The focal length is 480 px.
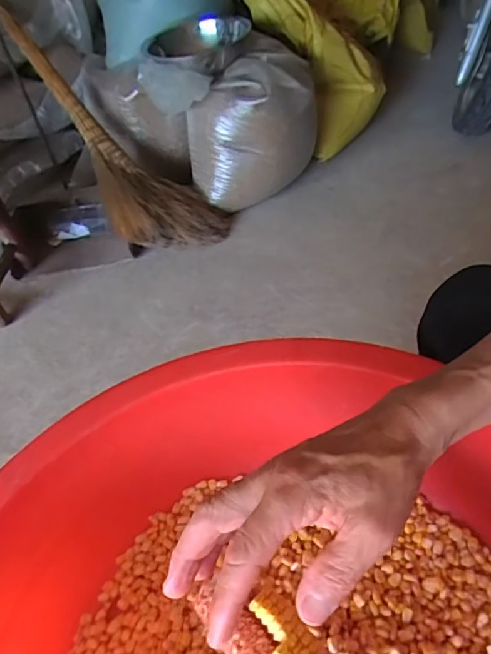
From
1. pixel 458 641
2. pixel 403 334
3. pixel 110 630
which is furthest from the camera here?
pixel 403 334

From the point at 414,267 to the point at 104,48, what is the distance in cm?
108.4

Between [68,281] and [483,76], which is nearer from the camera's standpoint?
[68,281]

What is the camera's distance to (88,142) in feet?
4.296

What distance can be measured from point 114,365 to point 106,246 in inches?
18.85

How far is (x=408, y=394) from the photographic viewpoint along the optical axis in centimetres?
27.7

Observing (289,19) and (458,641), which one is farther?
(289,19)

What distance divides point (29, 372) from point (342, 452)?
1.012 metres

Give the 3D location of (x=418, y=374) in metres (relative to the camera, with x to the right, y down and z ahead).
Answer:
(0.145, 0.041, 0.389)

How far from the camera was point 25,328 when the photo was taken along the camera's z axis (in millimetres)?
1211

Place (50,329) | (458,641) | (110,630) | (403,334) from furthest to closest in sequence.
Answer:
(50,329), (403,334), (110,630), (458,641)

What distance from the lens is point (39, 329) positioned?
1.209 metres

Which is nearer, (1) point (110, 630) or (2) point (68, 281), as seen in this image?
(1) point (110, 630)

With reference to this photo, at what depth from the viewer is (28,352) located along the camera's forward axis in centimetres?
116.2

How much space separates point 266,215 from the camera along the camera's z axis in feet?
4.461

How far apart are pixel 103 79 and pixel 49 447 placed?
123.9 cm

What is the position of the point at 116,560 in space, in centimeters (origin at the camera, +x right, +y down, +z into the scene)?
(-12.2, 22.1, 44.6)

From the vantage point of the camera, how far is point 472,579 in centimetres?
38.1

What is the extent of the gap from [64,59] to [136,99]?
0.331m

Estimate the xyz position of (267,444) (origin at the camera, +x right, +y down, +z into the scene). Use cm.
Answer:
(2.2, 11.8, 46.6)

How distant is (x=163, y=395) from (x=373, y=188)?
121.6 cm

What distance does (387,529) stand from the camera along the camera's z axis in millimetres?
229

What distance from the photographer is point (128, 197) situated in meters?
1.267
